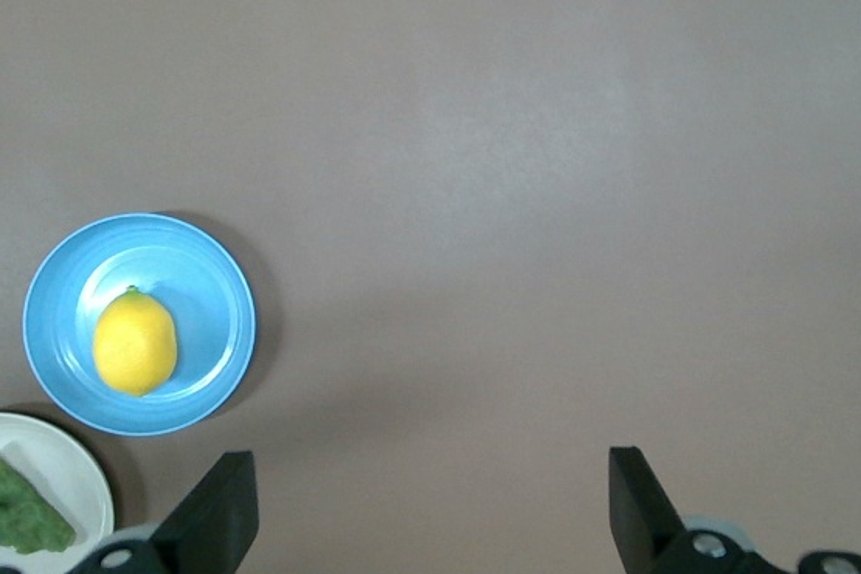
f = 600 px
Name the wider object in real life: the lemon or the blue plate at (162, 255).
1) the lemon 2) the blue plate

2) the blue plate

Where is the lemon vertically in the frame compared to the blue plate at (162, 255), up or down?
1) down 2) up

1) down

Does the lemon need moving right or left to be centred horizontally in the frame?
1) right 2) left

1) right

